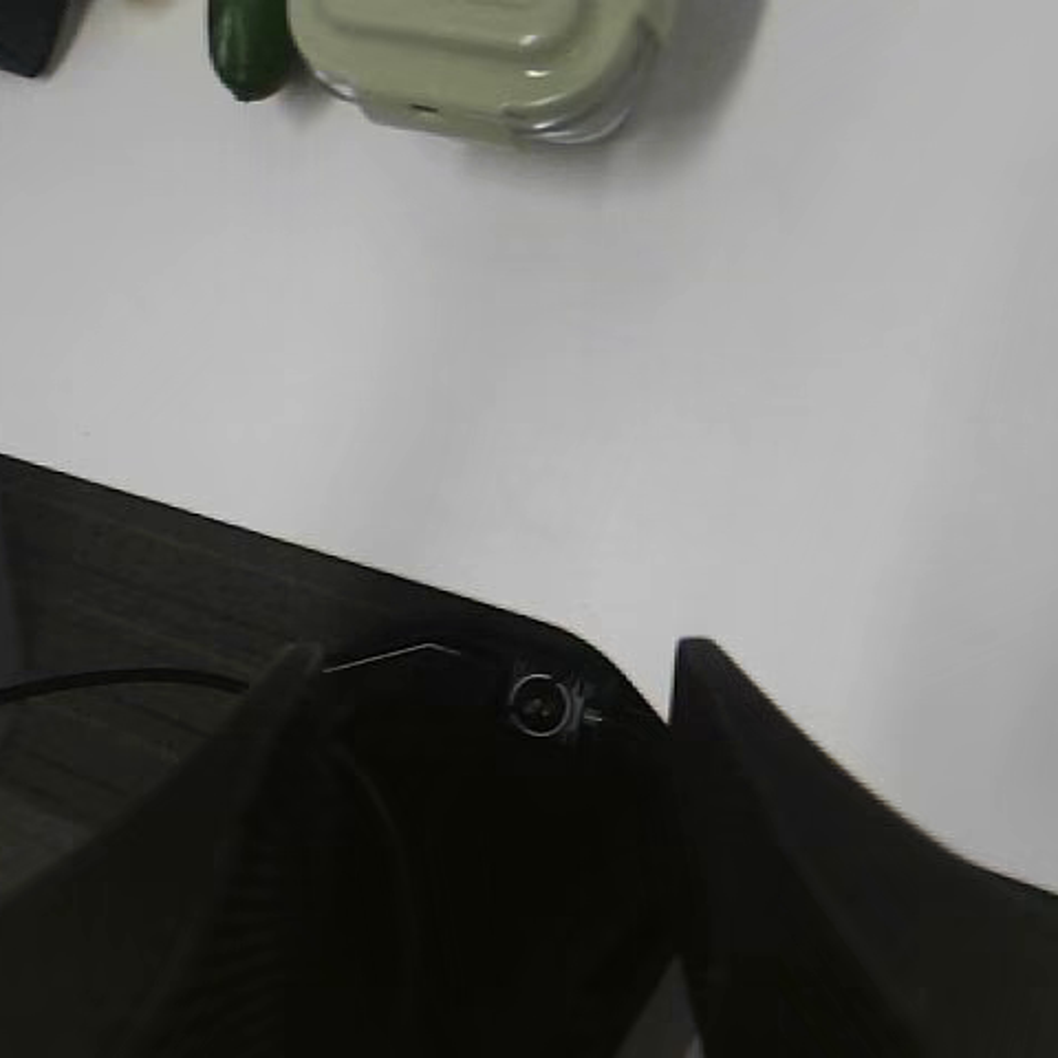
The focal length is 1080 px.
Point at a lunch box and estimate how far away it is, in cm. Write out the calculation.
Pixel: (477, 54)
Endpoints: (309, 72), (651, 72)
Size in pixels = 651 - 309 = 342 px
Real size ≈ 9.1 cm
Depth = focal length × real size / size in pixels = 1080 × 9.1 / 342 = 28.7 cm
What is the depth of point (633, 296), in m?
0.31
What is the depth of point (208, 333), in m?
0.36
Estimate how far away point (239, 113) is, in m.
0.36
